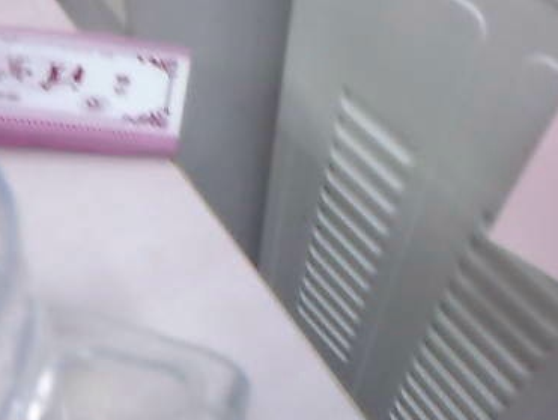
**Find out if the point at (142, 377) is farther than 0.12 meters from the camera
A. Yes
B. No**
A. Yes

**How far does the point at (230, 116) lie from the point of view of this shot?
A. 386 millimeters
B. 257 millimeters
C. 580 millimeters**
A. 386 millimeters

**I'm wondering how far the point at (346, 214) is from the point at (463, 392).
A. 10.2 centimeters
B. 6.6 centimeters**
A. 10.2 centimeters

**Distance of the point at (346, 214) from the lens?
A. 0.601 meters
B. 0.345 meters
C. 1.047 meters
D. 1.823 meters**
B. 0.345 meters

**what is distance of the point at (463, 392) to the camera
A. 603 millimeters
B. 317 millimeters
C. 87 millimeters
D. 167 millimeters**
B. 317 millimeters

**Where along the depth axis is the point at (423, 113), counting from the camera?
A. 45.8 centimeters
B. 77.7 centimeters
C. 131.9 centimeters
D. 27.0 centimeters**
D. 27.0 centimeters

